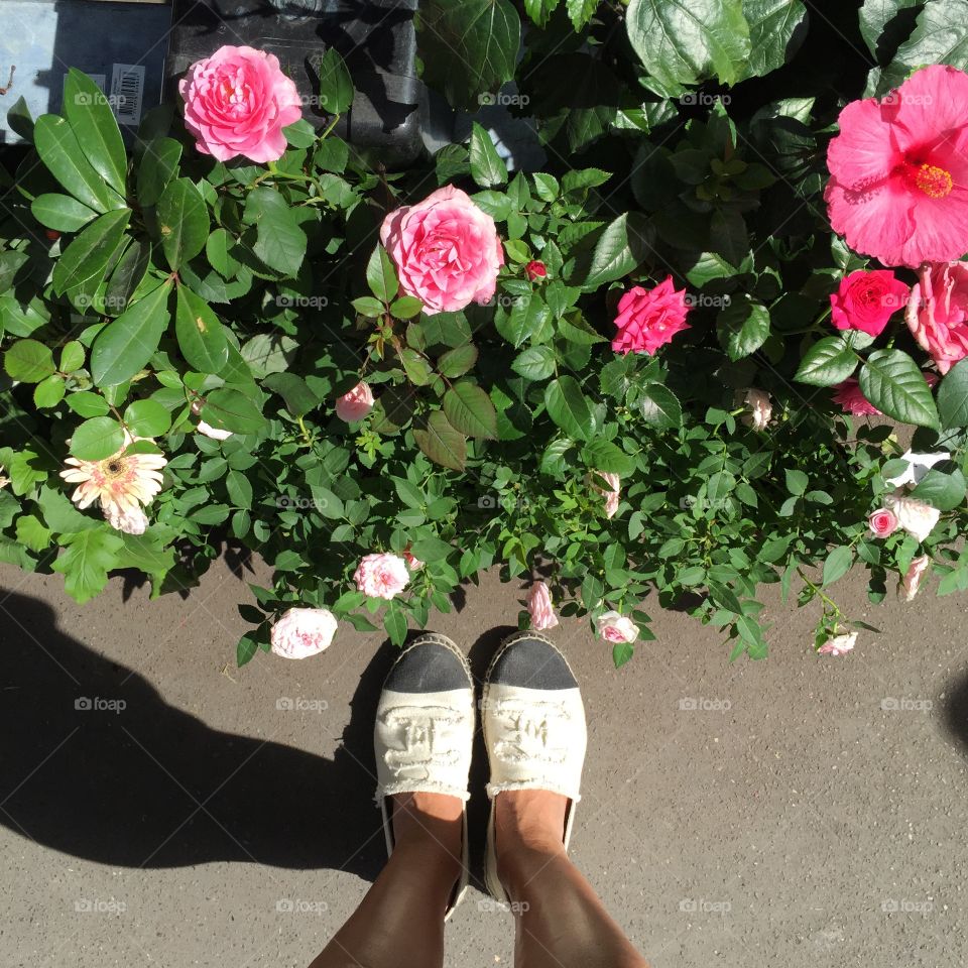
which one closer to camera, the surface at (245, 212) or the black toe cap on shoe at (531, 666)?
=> The surface at (245, 212).
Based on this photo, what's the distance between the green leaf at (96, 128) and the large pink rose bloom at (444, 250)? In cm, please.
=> 23.3 centimeters.
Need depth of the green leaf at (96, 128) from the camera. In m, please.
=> 0.696 meters.
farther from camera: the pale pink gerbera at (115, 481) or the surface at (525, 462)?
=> The surface at (525, 462).
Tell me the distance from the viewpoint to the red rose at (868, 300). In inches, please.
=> 26.1 inches.
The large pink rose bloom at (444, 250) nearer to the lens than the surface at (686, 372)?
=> Yes.
